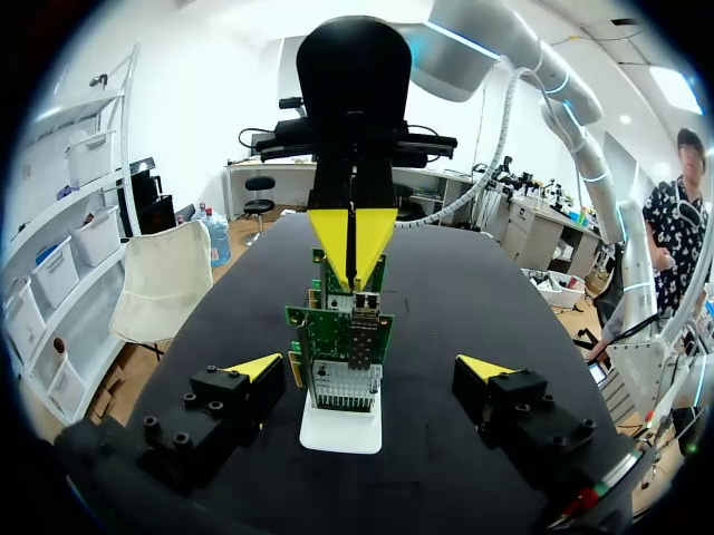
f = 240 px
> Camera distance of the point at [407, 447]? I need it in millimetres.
roughly 185 mm
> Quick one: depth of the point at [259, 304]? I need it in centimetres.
roughly 34.6 cm
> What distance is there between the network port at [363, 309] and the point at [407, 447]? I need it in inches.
roughly 6.8 in
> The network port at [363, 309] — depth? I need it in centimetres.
roughly 12.1 cm
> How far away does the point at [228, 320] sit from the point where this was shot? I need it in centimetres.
roughly 30.5 cm
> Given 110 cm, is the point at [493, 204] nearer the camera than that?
no
